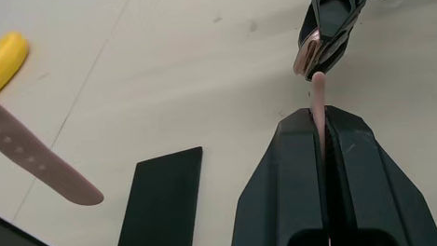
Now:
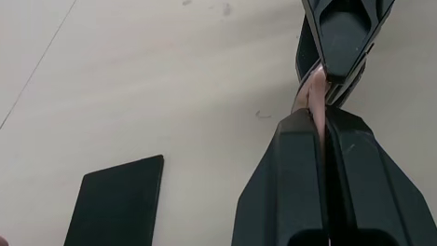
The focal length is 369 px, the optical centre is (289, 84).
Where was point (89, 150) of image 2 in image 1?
[139, 144]
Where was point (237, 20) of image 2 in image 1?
[261, 35]
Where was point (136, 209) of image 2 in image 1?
[182, 189]
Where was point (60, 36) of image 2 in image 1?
[106, 50]
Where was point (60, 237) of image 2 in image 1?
[119, 212]
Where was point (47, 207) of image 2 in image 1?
[107, 189]
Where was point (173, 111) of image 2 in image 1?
[209, 112]
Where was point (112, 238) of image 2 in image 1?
[163, 212]
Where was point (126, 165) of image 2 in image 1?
[171, 156]
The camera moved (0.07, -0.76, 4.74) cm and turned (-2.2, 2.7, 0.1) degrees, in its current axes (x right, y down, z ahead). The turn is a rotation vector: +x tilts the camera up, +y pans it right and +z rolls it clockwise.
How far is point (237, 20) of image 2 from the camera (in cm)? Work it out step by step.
Match in image 1: (261, 35)
Lens distortion: small
Without the rotation = (261, 35) rotated by (2.2, -2.7, -0.1) degrees = (243, 20)
Parallax in x = 243 - 237 = 6 px, too small to triangulate
Depth: about 33.1 cm
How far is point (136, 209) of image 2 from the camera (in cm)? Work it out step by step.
Match in image 1: (182, 189)
Lens distortion: small
Without the rotation = (182, 189) rotated by (2.2, -2.7, -0.1) degrees = (164, 175)
Parallax in y = 175 - 209 = -34 px
Pixels from centre = 175 - 84 = 91 px
Depth = (focal length * move down - pixels from centre * move ahead) / parallax = (369 * (-0.76) - 91 * 4.74) / (-34) = (-280.44 - 431.34) / (-34) = -711.78 / (-34) = 20.9 cm
